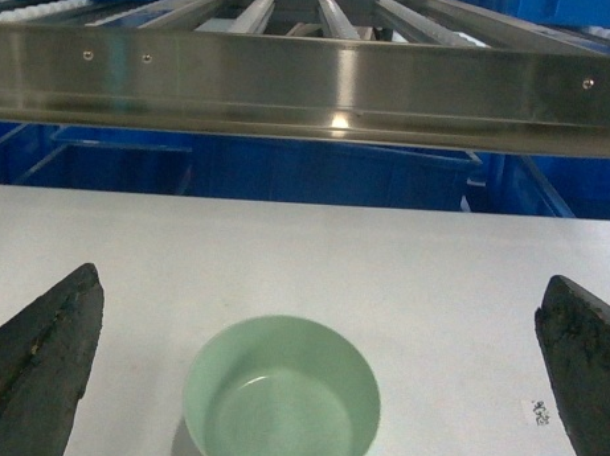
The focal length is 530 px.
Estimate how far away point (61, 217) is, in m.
0.55
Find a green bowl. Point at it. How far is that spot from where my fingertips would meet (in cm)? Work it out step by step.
Where the fingertips would meet: at (318, 285), depth ≈ 10.1 cm
Green bowl: at (283, 397), depth ≈ 37.1 cm
Ahead = object depth - fingertip depth = 37.1 - 10.1 = 27.0 cm
Right of the fingertips ≈ 0.0 cm
Down from the fingertips ≈ 14.0 cm
Distance = √(ahead² + right² + down²) = √(27.0² + 0.0² + 14.0²) = 30.4 cm
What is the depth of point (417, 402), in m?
0.37
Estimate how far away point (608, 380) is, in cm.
8.0
